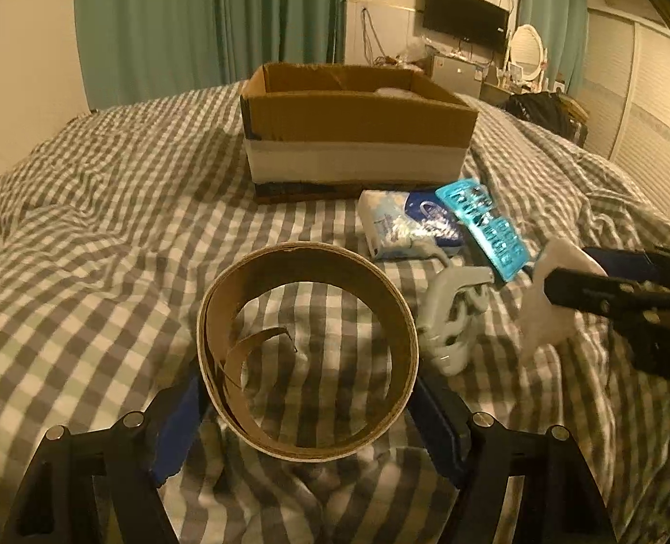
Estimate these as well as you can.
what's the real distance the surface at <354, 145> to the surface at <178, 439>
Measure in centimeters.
About 24.7 cm
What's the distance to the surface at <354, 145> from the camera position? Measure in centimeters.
About 24.5 cm
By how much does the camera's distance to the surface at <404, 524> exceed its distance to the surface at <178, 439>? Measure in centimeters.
About 2.8 cm
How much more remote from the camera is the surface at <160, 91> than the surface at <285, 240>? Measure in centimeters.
About 73.4 cm
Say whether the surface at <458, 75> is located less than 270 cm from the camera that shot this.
Yes
